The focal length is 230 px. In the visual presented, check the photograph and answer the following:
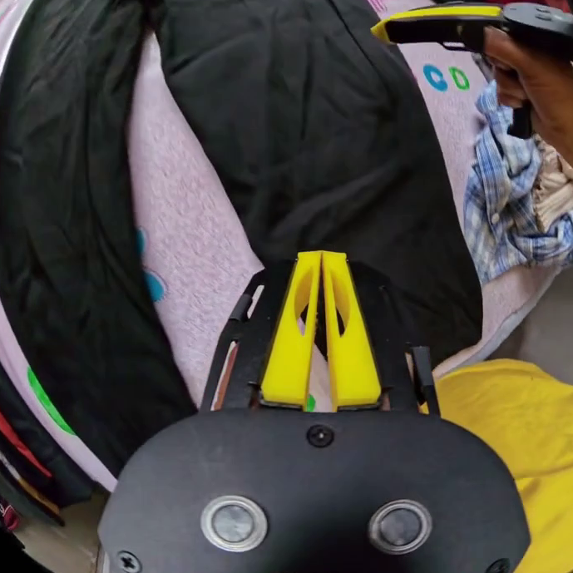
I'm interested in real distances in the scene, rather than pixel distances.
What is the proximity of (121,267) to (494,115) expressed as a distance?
0.50 m

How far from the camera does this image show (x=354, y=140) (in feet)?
0.68

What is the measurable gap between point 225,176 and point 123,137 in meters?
0.13

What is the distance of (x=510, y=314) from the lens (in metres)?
0.30

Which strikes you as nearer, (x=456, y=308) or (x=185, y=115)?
(x=185, y=115)

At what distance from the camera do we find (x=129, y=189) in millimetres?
198

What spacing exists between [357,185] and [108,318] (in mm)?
309

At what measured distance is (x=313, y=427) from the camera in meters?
0.05

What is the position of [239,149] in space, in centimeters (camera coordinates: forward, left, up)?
(19.8, 4.8, 12.9)

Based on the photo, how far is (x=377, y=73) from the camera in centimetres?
18.7

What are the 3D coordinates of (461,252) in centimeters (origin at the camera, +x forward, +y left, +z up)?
(24.7, -22.8, 3.9)

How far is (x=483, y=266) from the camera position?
0.26 meters

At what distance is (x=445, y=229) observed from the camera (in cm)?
24.1

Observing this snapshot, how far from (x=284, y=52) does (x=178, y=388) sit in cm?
39.9

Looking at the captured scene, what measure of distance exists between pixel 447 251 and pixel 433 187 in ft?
0.27

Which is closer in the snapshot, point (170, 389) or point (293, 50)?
point (293, 50)

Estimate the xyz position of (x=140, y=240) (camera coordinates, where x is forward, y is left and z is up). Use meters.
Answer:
(0.214, 0.152, 0.043)

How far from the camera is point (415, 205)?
231 millimetres

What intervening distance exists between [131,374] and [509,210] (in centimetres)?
56.3

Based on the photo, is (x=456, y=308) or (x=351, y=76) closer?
(x=351, y=76)

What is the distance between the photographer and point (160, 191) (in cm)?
20.5
